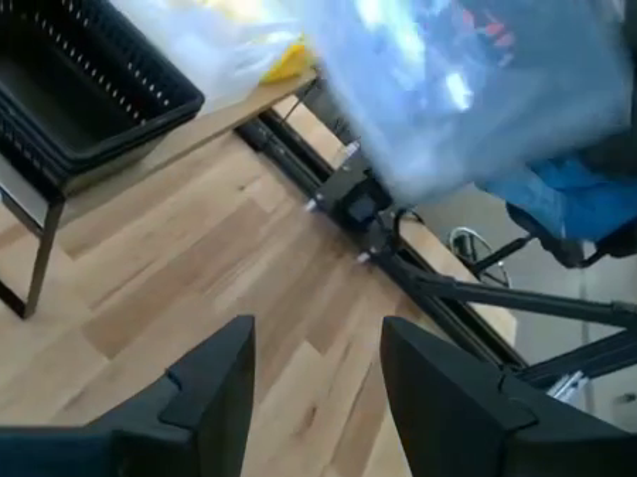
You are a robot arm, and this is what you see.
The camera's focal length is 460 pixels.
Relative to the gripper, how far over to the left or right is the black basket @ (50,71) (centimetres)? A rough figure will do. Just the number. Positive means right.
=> -17
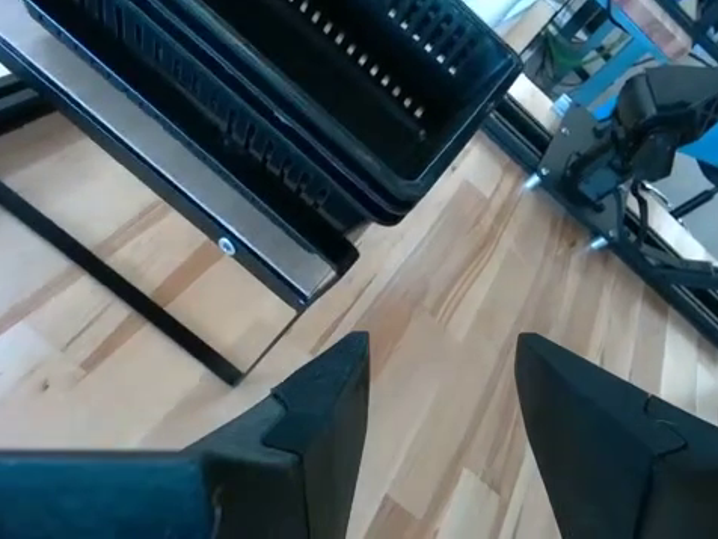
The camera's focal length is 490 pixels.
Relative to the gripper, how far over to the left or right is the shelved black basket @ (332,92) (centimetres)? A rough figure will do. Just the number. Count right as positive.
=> -4
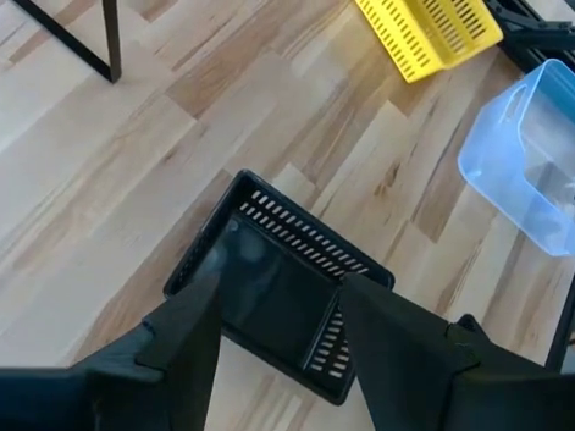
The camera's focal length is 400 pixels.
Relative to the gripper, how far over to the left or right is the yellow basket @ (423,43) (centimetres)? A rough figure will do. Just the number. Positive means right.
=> 17
